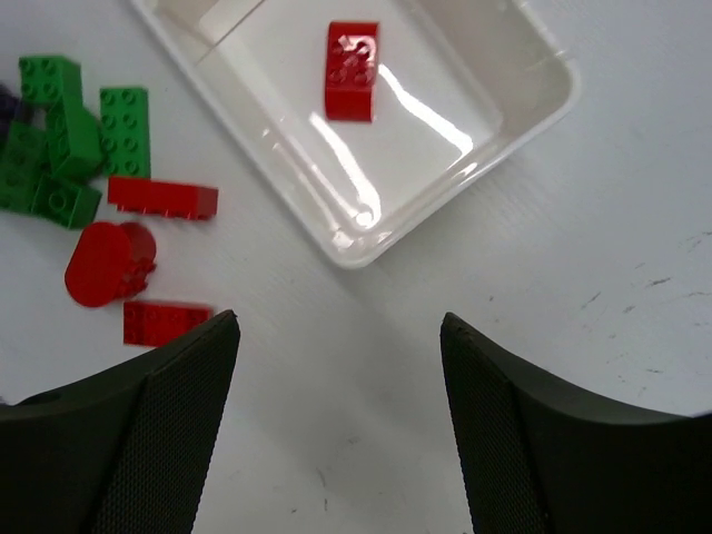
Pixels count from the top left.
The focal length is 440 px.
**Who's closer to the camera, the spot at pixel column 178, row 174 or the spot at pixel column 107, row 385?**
the spot at pixel column 107, row 385

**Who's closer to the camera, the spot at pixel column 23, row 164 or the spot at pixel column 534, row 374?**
the spot at pixel column 534, row 374

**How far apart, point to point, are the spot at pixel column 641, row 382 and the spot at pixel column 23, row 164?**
~45.0 centimetres

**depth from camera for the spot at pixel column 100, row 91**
~30.4 centimetres

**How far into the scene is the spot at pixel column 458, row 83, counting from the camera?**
~28.3 centimetres

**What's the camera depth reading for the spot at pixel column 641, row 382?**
~29.1 centimetres

